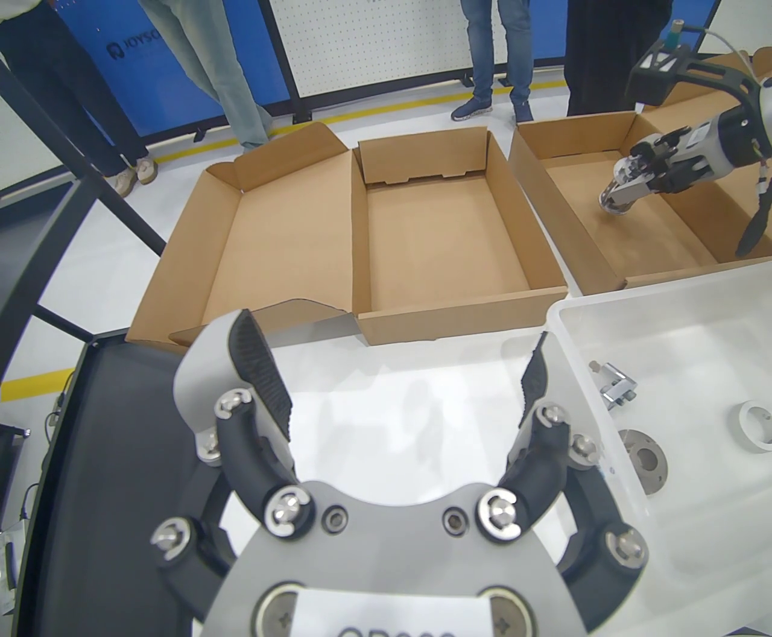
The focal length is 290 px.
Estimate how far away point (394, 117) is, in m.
1.631
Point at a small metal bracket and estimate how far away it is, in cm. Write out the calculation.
Pixel: (620, 390)
Edges: (608, 362), (624, 402)
Size in pixels = √((624 - 608)² + (402 - 362)²) = 43 px
Physical size ≈ 4.2 cm
Depth = focal length · physical size / size in pixels = 290 · 4.2 / 43 = 28.3 cm
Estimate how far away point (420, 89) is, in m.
1.746
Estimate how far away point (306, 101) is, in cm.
168.8
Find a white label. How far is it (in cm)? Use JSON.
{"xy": [422, 617], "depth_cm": 4.8}
